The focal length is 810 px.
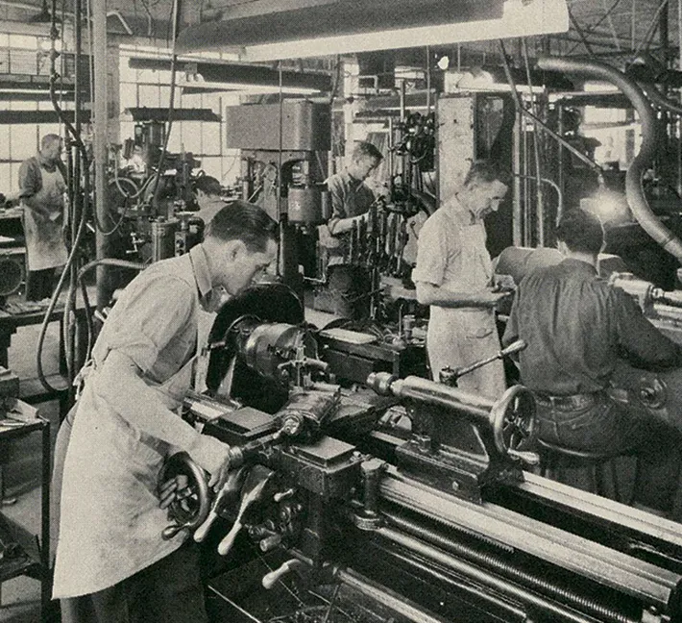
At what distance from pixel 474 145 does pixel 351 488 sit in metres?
3.12

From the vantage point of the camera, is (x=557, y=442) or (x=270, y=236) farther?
(x=557, y=442)

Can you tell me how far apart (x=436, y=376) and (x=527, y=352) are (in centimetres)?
73

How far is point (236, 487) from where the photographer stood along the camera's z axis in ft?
5.73

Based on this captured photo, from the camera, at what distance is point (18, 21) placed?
29.4 feet

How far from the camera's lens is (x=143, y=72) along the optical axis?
1318 cm

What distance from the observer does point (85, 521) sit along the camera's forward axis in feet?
6.46

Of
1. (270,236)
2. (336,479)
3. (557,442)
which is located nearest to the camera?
(336,479)

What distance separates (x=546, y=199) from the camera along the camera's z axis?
17.7 ft

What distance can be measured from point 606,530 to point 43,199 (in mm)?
5863

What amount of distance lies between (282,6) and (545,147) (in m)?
2.93

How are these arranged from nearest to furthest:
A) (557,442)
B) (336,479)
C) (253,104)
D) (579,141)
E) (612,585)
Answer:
1. (612,585)
2. (336,479)
3. (557,442)
4. (253,104)
5. (579,141)

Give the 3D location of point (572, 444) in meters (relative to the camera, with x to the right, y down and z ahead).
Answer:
(0.81, 0.46, 2.84)

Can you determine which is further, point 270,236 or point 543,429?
point 543,429

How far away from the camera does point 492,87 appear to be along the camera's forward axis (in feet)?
13.2

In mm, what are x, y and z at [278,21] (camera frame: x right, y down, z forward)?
(-187, -860, 2420)

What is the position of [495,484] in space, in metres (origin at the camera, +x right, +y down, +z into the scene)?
(0.32, 0.35, 1.67)

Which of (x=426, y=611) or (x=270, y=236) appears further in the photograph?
(x=270, y=236)

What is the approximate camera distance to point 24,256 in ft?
21.5

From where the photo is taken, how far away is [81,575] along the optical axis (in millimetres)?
1950

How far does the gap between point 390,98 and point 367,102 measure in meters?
0.37

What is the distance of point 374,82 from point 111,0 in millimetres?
4172

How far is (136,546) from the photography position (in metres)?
2.00
